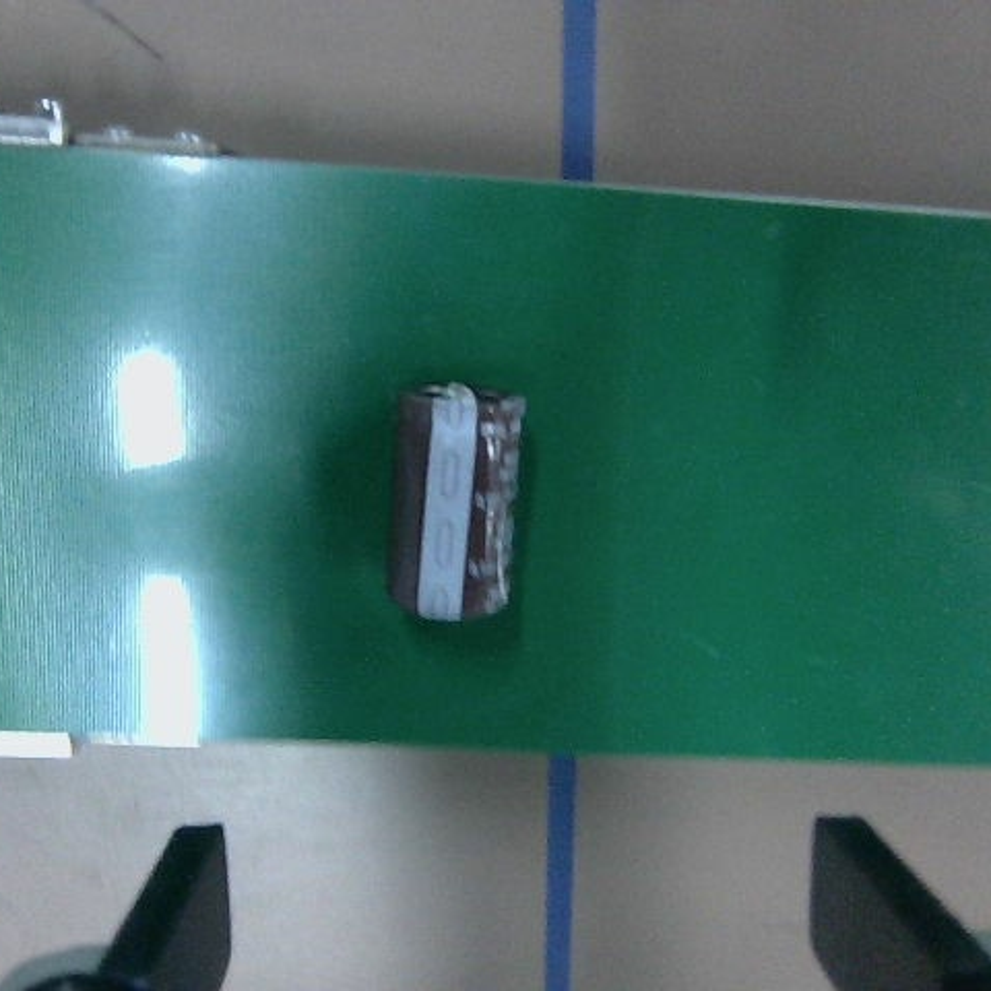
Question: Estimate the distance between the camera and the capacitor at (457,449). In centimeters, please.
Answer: 22.8 centimeters

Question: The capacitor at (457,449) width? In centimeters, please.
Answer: 2.9 centimeters

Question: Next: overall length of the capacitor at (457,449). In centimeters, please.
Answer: 5.9 centimeters

